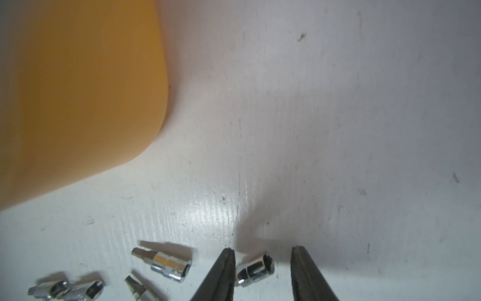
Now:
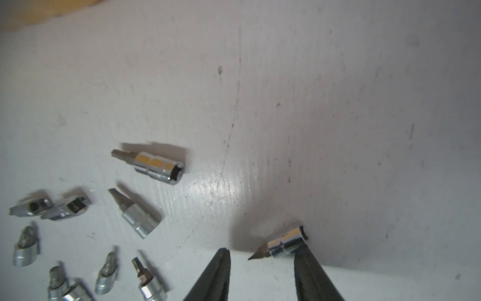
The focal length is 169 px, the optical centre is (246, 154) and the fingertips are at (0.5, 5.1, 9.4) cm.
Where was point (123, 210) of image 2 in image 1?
[136, 298]
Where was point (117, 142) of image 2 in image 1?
[136, 239]
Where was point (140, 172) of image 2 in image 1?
[156, 271]
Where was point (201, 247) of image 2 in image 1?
out of view
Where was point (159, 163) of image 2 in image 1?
[172, 263]
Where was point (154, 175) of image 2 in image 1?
[167, 275]
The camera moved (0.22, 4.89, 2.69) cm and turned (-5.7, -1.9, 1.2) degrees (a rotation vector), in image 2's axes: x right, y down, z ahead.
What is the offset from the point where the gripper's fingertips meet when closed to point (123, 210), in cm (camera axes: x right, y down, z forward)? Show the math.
Match in image 1: (136, 298)
Lens distortion: small, but non-square pixels can throw off triangulation
Depth by eye ≈ 9.6 cm
Right of the camera ≈ -7.0 cm
Down from the camera ≈ 3.0 cm
Offset = (right, down, depth) - fingertips = (-7.0, 3.0, 9.6) - (0.5, 5.1, 9.4) = (-7.5, -2.1, 0.2) cm
Between the fingers? no
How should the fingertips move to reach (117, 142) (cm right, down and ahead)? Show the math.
Match in image 1: (136, 239)
Lens distortion: small, but non-square pixels can throw off triangulation
Depth by eye ≈ 9.2 cm
Right of the camera = (x - centre x) * depth / focal length = (117 - 246) * 9.2 / 169 = -7.0 cm
Down from the camera = (y - centre y) * depth / focal length = (142 - 154) * 9.2 / 169 = -0.7 cm
Offset = (right, down, depth) - fingertips = (-7.0, -0.7, 9.2) - (0.5, 5.1, 9.4) = (-7.5, -5.8, -0.2) cm
Between the fingers? no
